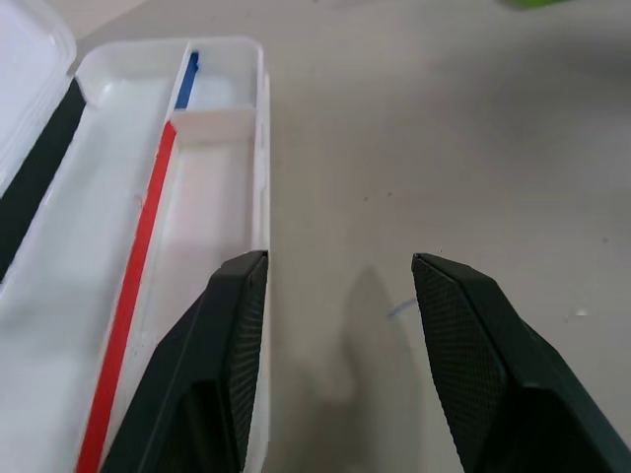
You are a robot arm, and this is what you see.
What's the range from the camera to point (350, 262) in cm? Digits only. -> 13.4
Tell me how far into the scene point (309, 301) sits, measured from the camera. [cm] Digits only. -> 12.6
Length of the straight line joining point (51, 174) and point (317, 417) in cm? Digits only. -> 14.1
How much distance separates the camera from point (253, 271) in cm? Digits only. -> 8.2
